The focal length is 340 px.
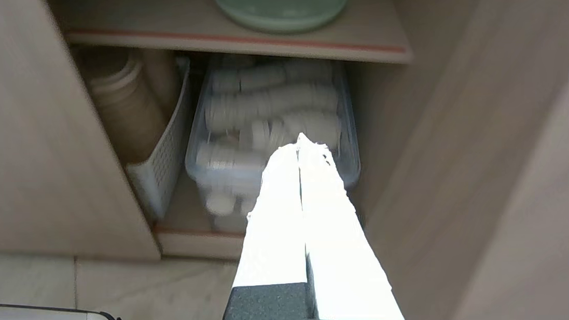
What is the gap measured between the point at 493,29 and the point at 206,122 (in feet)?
1.620

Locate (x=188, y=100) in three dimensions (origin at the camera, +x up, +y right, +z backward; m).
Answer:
(0.136, -0.223, -0.766)

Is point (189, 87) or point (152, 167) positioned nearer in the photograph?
point (152, 167)

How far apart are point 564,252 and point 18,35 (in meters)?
0.502

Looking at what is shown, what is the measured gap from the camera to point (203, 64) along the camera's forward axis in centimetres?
83.8

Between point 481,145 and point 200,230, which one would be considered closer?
point 481,145

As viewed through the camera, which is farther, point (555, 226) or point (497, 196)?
point (497, 196)

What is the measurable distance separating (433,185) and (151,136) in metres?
0.499

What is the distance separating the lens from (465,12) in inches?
13.95

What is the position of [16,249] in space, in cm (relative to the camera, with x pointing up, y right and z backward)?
(-19.8, -59.1, -69.7)

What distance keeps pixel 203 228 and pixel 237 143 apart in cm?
22.0

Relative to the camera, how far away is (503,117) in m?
0.290

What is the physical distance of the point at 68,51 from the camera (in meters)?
0.343

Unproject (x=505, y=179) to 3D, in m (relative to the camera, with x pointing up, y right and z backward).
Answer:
(-0.016, 0.188, -0.287)

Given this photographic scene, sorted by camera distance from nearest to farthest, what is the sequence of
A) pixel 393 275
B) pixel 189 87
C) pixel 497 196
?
1. pixel 497 196
2. pixel 393 275
3. pixel 189 87

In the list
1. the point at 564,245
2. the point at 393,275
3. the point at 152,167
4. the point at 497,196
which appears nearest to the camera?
the point at 564,245

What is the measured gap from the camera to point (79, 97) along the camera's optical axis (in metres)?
0.379

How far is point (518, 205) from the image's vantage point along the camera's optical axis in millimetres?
273

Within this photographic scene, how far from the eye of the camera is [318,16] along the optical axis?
1.528 feet

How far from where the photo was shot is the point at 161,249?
69.5cm

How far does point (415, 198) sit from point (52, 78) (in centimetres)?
46.0

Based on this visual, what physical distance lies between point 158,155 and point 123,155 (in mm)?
62

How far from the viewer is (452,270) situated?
1.178ft
